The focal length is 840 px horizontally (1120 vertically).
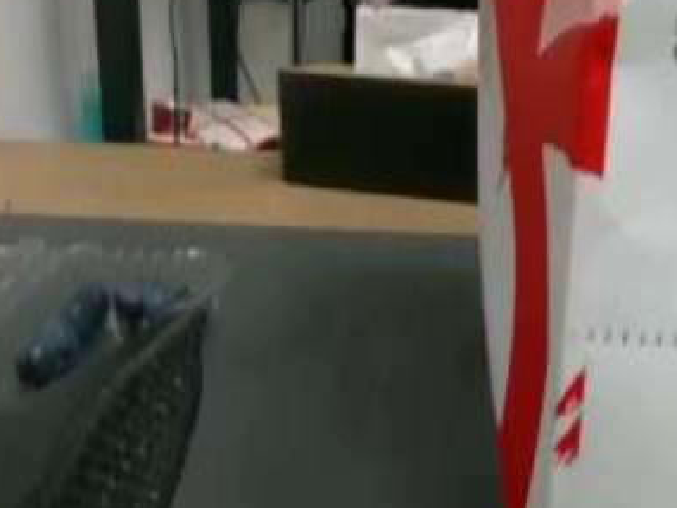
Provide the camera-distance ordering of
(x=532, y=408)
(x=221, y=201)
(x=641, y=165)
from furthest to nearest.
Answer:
1. (x=221, y=201)
2. (x=532, y=408)
3. (x=641, y=165)

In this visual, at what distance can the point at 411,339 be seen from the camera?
0.49 m

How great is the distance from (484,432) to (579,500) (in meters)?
0.17

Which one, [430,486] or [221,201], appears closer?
[430,486]

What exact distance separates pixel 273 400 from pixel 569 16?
0.863 feet

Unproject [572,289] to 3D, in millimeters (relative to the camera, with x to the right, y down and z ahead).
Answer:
(60, 7, 209)

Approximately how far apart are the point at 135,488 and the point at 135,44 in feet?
3.35

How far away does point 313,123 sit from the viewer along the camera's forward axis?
0.76 metres

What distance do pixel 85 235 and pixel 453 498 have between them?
381mm

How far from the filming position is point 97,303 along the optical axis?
19.54 inches

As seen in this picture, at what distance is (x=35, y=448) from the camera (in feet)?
0.31

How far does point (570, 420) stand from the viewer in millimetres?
218

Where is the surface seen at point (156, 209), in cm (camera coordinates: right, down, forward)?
(-14.1, -2.5, 70.5)

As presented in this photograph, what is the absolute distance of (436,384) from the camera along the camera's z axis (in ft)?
1.45

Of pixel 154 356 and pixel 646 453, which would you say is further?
pixel 646 453

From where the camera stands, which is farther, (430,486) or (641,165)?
(430,486)

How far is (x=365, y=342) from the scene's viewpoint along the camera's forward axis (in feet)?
1.59

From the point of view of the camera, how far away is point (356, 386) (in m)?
0.45

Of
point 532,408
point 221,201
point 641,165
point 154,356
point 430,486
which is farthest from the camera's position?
point 221,201

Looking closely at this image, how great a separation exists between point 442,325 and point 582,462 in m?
0.28

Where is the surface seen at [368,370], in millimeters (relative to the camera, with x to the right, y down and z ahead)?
(18, 48, 456)

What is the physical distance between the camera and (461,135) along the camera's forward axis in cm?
70.9

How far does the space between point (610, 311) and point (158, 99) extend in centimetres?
109.9
